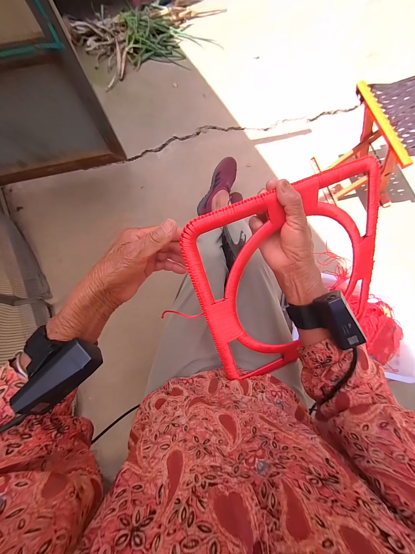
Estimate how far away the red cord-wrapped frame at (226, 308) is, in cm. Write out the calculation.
Edges: (182, 256), (379, 190)
Real size ≈ 35.6 cm
Apparent size = √((379 - 182)² + (256 - 190)²) = 208 px
Focal length ≈ 200 px
Distance = focal length × real size / apparent size = 200 × 35.6 / 208 = 34.2 cm
